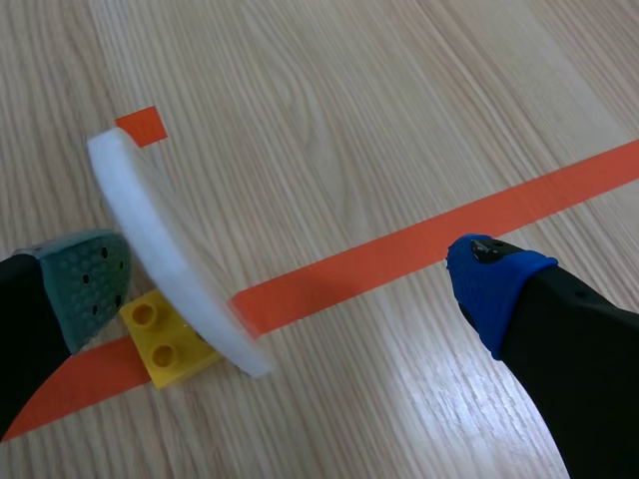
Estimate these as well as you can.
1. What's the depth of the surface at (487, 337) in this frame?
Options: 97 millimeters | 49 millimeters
97 millimeters
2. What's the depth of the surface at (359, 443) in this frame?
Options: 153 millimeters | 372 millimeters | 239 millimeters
153 millimeters
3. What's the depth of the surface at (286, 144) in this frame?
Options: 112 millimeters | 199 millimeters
199 millimeters
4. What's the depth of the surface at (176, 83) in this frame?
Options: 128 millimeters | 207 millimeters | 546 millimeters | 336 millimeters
207 millimeters
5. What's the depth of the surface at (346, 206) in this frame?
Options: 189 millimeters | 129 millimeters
189 millimeters
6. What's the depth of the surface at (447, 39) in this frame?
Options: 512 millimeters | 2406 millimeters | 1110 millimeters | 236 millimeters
236 millimeters
